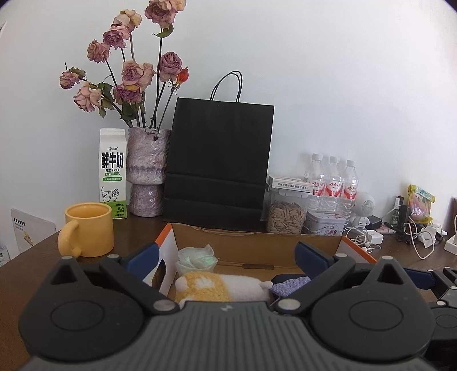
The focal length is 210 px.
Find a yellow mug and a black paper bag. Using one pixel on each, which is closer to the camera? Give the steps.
Yellow mug: pixel (88, 228), depth: about 30.1 cm
Black paper bag: pixel (220, 163), depth: about 52.5 cm
Depths: 30.1 < 52.5
Closer: yellow mug
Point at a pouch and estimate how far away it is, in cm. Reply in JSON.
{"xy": [288, 285], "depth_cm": 25.1}
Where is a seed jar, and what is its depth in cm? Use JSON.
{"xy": [286, 214], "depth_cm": 53.3}
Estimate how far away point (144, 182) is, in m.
0.523
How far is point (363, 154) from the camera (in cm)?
61.7
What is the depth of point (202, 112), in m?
0.512
